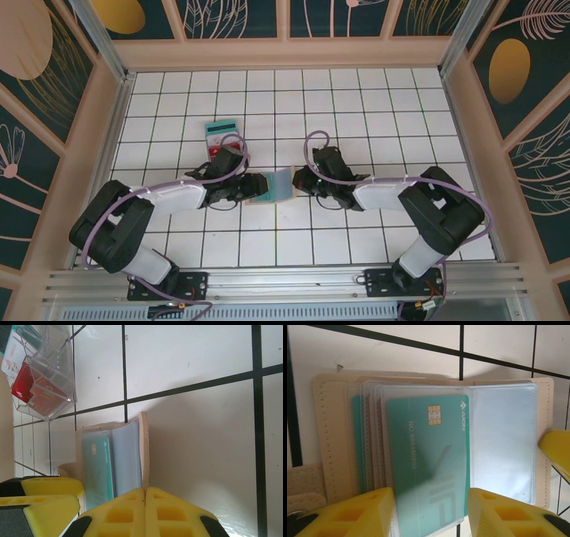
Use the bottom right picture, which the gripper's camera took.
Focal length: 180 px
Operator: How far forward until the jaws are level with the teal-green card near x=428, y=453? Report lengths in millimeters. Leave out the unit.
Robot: 17
